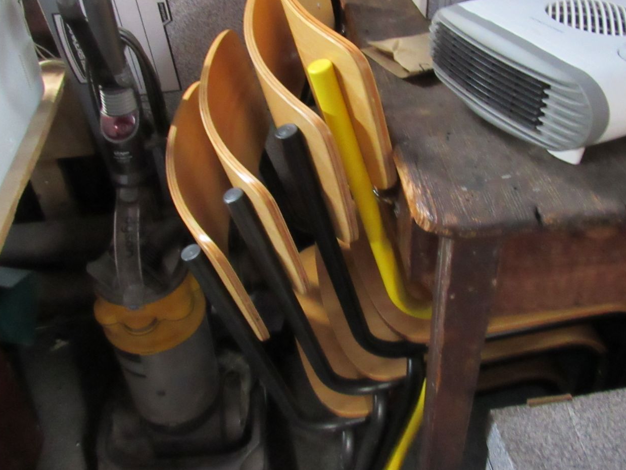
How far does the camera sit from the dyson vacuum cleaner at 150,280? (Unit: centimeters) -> 121.6 cm
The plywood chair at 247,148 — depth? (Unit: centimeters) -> 109.9 cm
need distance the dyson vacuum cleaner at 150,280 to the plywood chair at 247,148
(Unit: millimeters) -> 272 mm
